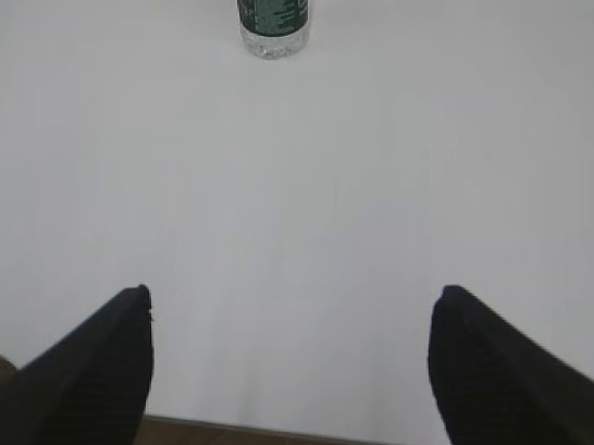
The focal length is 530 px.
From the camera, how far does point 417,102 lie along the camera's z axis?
17.61 inches

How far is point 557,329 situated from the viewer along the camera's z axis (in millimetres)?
357

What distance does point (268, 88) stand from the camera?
45.1cm

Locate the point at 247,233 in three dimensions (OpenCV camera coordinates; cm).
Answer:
(-3.6, 0.8, 38.6)

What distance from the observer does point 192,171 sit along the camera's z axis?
1.348 feet

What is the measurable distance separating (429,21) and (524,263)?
0.816 ft

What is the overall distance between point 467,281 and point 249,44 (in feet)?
0.86

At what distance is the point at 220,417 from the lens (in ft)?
1.07

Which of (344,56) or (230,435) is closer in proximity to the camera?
(230,435)

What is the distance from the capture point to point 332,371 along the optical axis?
34.1 centimetres

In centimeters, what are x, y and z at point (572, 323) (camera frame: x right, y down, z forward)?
(18.1, 6.6, 35.9)

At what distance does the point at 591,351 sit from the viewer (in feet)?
1.15

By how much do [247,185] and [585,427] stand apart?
0.34 meters

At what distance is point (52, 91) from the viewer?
0.45 m

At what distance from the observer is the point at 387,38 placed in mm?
482

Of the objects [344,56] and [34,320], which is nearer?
[34,320]

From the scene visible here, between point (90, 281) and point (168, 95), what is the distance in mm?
170

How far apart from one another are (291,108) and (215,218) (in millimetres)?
119

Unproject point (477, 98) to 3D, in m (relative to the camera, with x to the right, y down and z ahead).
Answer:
(0.153, -0.105, 0.450)

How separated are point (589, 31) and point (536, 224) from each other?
0.22m

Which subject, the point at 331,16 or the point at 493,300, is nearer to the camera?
the point at 493,300
